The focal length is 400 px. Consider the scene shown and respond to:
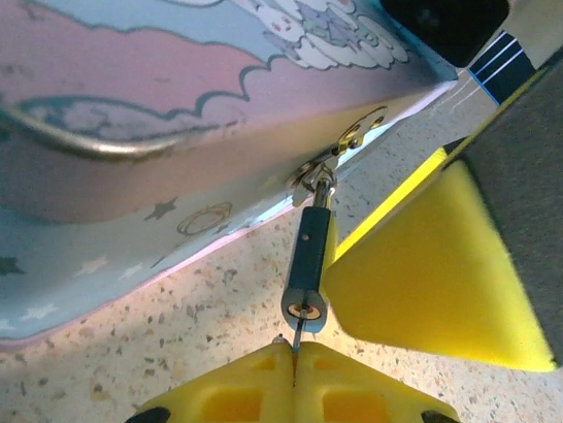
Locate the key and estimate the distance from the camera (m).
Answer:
[296, 340], 0.089 m

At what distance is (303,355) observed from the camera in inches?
3.23

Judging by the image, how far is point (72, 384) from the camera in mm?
93

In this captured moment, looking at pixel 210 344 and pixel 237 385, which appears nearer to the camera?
pixel 237 385

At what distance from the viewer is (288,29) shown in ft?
0.283

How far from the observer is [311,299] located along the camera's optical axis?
91 mm

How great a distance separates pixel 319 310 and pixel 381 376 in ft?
0.076

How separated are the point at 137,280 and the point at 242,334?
3.9 centimetres

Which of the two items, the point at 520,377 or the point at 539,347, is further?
the point at 520,377

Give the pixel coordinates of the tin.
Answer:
(114, 97)

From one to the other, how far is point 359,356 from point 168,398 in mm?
97

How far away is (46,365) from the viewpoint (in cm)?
9.3

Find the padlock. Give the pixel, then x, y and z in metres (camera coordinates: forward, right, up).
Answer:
(309,253), at (0.095, 0.007, -0.010)

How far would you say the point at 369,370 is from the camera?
7.6 cm

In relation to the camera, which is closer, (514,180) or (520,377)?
(514,180)

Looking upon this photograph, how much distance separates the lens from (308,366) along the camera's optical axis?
7.7 cm

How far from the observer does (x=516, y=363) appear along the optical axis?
0.198ft

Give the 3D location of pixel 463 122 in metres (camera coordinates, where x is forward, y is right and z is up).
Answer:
(0.406, 0.186, 0.091)

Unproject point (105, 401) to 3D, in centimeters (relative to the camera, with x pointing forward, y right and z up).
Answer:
(9.5, -4.2, -4.5)
